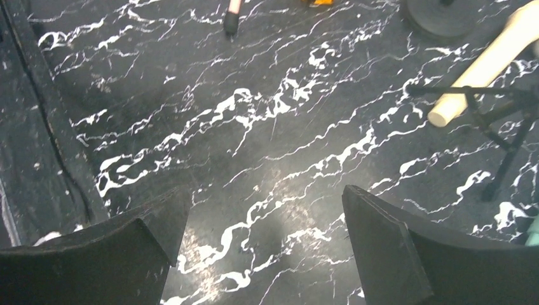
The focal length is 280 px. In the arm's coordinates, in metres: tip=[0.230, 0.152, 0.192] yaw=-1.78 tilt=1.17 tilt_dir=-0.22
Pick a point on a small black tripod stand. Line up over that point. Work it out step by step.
Small black tripod stand: pixel (524, 98)
Going straight down, the gripper lands at: (259, 216)
Offset right in the picture ≈ 0.268 m
Offset up in the picture ≈ 0.110 m
Picture right, in the arm's axes = (cos(yaw), sin(yaw)) = (cos(-1.78), sin(-1.78)) = (-0.208, -0.978)
Picture up, in the arm's axes = (-sin(yaw), cos(yaw)) = (0.978, -0.208)
Move = offset right × picture right + offset up × picture up = 0.268 × (-0.208, -0.978) + 0.110 × (0.978, -0.208) = (0.052, -0.285) m
Goal = tip + move = (0.230, 0.152) + (0.052, -0.285) = (0.282, -0.133) m
Distance to move = √(0.052² + (-0.285)²) = 0.290 m
Already lined up (within 0.02 m)? 0.290 ≥ 0.02, so no
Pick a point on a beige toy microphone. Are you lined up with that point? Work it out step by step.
Beige toy microphone: pixel (519, 34)
Going straight down, the gripper lands at: (259, 216)
Offset right in the picture ≈ 0.338 m
Offset up in the picture ≈ 0.229 m
Picture right, in the arm's axes = (cos(yaw), sin(yaw)) = (cos(-1.78), sin(-1.78)) = (-0.208, -0.978)
Picture up, in the arm's axes = (-sin(yaw), cos(yaw)) = (0.978, -0.208)
Move = offset right × picture right + offset up × picture up = 0.338 × (-0.208, -0.978) + 0.229 × (0.978, -0.208) = (0.154, -0.378) m
Goal = tip + move = (0.230, 0.152) + (0.154, -0.378) = (0.384, -0.226) m
Distance to move = √(0.154² + (-0.378)²) = 0.408 m
Lined up (within 0.02 m)? 0.408 ≥ 0.02, so no
